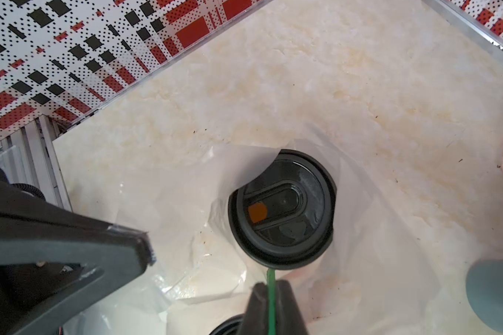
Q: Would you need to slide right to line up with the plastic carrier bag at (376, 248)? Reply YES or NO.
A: YES.
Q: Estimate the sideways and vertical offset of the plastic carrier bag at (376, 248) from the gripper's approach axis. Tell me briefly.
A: It's 14.3 centimetres right and 15.8 centimetres down.
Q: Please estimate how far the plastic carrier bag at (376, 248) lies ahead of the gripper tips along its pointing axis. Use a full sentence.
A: To be level with the plastic carrier bag at (376, 248), the gripper must still advance 19.0 centimetres.
